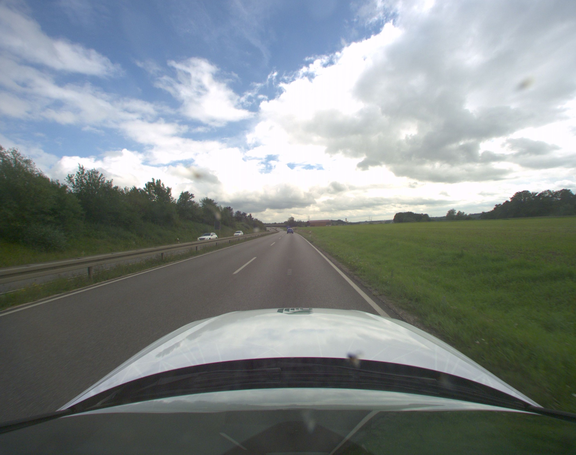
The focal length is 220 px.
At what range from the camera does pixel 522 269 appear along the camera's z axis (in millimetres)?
5728

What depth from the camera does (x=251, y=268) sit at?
321 inches

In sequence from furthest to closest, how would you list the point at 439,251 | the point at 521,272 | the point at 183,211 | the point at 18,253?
the point at 183,211
the point at 18,253
the point at 439,251
the point at 521,272

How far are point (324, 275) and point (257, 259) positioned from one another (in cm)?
476

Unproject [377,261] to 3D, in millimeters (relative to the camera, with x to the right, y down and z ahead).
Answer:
(3765, 1544, 9482)

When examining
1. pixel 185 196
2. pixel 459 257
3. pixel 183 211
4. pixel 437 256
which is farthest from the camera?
pixel 183 211

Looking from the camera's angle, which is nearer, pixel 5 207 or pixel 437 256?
pixel 437 256

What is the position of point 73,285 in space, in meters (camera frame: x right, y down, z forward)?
(-6.36, 1.70, 6.29)

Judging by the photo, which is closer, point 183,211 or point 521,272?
point 521,272

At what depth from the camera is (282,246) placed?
680 inches

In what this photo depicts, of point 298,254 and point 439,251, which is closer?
point 439,251

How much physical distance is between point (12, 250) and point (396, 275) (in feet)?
84.2

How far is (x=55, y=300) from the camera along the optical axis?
491 centimetres

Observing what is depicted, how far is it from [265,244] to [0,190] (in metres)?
19.1

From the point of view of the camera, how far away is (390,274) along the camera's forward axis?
620 centimetres

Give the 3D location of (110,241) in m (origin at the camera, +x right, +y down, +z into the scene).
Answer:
(-21.18, 1.71, 25.15)

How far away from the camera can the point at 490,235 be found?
15.5 m

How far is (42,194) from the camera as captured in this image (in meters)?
17.8

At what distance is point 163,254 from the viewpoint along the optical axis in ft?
36.9

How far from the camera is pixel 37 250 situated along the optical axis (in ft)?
56.3

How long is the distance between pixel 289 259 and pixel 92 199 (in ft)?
95.7

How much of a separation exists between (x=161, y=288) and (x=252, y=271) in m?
2.76

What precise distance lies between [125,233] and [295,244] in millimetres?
23065
